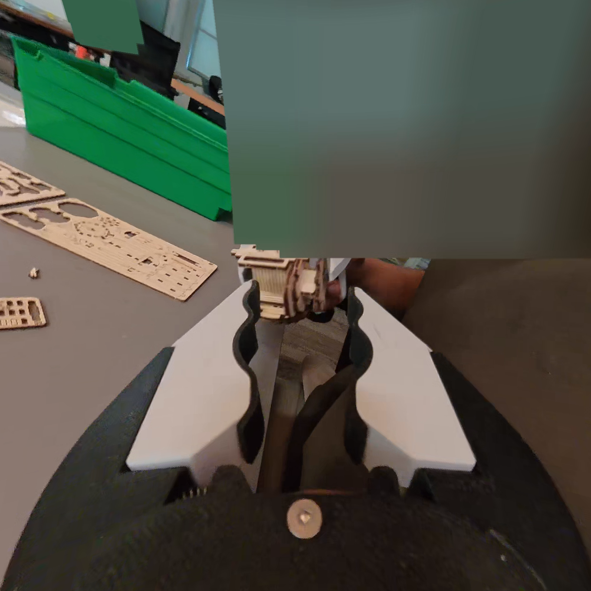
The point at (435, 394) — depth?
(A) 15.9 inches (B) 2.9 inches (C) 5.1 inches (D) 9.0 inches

B

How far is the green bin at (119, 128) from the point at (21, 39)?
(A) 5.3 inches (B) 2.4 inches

A

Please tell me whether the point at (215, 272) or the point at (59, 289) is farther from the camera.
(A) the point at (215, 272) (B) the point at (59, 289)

A

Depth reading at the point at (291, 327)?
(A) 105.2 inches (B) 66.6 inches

B

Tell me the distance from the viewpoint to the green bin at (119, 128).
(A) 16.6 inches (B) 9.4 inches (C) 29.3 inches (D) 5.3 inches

A

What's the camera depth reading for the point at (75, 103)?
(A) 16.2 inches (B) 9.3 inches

A

